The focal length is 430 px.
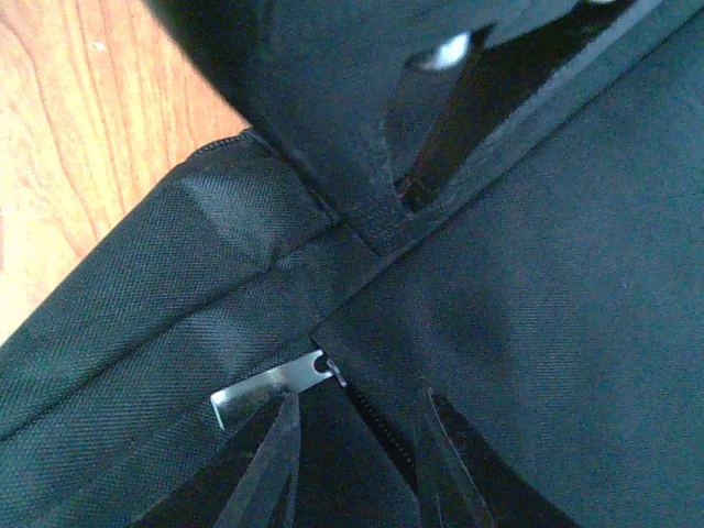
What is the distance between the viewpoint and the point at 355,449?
0.12 m

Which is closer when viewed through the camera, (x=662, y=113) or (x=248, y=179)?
(x=248, y=179)

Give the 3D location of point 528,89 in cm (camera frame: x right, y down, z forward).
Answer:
(2.7, -2.7, 6.6)

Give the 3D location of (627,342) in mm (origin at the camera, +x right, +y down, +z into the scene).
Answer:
(105, 30, 163)

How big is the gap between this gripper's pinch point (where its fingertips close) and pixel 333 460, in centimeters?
3.2

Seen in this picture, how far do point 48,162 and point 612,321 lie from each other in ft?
0.66

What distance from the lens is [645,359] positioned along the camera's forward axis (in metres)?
0.16

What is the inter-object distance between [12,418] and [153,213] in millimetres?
48

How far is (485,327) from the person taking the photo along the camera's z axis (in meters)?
0.15

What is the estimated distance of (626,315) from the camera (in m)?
0.17

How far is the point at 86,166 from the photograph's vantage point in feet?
0.45

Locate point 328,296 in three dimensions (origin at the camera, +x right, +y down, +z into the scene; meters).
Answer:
(-0.007, 0.010, 0.127)

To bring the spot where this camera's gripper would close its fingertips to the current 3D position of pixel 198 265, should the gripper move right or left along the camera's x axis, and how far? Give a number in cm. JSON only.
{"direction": "left", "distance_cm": 3.6}

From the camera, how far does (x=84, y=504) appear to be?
8.9cm

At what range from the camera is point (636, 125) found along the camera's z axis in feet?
0.58

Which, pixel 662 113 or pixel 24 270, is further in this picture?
pixel 662 113

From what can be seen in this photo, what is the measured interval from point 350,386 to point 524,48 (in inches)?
3.76

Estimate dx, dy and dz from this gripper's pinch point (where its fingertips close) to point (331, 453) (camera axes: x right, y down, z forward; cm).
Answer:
(-0.7, 1.9, 2.3)

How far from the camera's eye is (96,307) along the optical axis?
8.8 cm

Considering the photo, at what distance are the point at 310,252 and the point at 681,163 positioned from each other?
169 millimetres

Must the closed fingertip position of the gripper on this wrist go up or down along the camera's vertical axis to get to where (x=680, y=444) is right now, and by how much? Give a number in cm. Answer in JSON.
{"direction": "down", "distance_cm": 3.4}

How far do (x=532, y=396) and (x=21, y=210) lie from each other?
0.574 ft

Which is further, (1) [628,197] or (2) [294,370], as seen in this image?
(1) [628,197]

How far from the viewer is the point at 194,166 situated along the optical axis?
105 millimetres

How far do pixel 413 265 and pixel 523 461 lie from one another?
0.244ft
